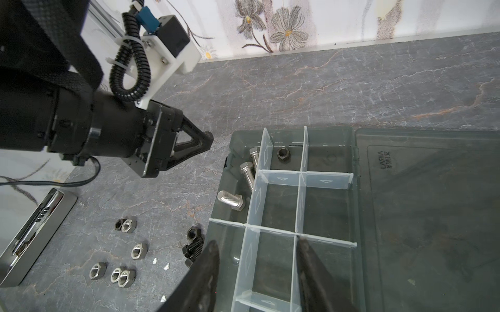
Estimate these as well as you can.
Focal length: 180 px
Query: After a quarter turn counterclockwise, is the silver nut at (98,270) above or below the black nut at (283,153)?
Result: below
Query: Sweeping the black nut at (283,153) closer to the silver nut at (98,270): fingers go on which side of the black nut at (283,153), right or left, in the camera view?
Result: right
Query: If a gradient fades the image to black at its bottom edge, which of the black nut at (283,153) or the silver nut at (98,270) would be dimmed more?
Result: the silver nut
